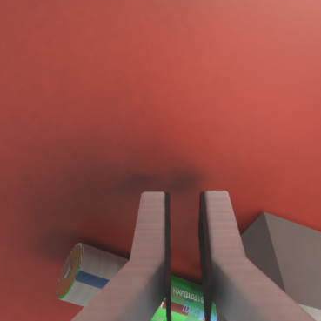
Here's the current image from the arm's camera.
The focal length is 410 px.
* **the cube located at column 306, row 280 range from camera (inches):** 5.2
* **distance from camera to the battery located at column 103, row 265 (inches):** 6.0
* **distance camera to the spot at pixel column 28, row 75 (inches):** 4.5
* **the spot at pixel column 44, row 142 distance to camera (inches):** 5.1
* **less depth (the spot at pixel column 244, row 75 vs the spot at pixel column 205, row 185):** spot at pixel column 244, row 75
